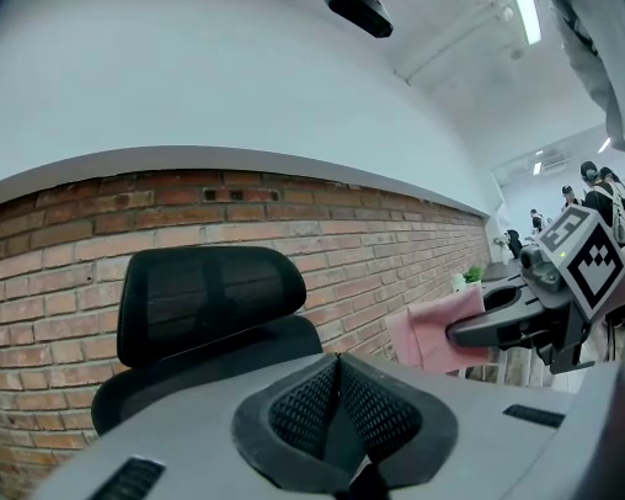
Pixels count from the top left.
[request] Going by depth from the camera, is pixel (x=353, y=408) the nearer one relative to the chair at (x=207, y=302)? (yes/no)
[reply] Yes.
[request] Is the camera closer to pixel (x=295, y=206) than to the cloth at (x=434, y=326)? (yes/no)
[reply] No.
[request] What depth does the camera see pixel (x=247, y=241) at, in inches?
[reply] I'd say 20.8 inches.
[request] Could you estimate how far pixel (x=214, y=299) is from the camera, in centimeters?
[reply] Pixel (x=214, y=299) sits about 30.4 centimeters away.
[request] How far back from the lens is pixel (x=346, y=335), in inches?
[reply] Estimated at 23.9 inches.
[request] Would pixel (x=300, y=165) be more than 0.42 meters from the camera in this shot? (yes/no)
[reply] Yes.
